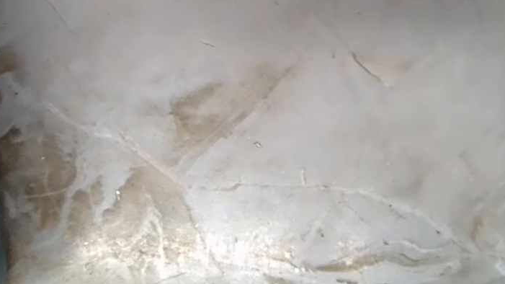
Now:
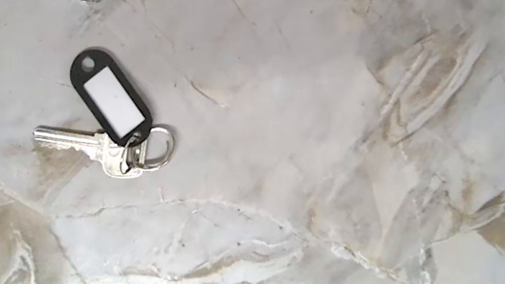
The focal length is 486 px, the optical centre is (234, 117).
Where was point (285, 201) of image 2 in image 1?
[448, 204]
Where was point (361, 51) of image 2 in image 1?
out of view
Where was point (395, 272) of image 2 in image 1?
out of view
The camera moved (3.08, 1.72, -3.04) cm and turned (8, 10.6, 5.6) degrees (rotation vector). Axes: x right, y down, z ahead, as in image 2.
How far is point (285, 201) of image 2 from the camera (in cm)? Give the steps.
Same point in image 1: (448, 204)
Lens distortion: small, but non-square pixels can throw off triangulation
Depth: about 24.6 cm
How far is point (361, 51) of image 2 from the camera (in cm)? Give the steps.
Same point in image 1: out of view, so can't triangulate
Depth: about 24.7 cm
